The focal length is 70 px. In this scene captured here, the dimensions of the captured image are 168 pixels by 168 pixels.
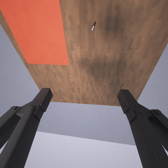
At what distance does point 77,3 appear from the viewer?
0.260 meters

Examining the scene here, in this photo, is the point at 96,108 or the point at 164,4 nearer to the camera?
the point at 164,4

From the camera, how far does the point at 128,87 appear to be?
0.441 meters

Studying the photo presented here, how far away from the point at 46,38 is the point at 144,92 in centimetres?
185.6

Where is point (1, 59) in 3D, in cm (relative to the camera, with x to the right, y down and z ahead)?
(-172.5, -50.2, 153.2)

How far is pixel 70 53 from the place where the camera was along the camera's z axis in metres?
0.369

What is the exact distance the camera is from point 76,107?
7.088 feet

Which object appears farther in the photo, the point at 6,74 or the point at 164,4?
the point at 6,74

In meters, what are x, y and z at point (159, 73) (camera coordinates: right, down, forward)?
(1.265, -0.168, 1.235)

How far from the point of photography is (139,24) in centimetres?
26.9

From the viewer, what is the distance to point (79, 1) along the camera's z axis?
256mm

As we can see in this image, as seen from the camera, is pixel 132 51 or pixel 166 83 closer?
pixel 132 51

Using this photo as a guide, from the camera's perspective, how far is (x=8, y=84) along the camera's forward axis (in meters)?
1.981

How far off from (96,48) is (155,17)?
215 mm

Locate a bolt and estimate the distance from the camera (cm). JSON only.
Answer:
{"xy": [93, 26], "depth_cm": 28.5}

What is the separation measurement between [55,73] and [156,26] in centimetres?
50.0

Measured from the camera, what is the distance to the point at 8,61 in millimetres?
1526

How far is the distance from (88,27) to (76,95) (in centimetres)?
41.3
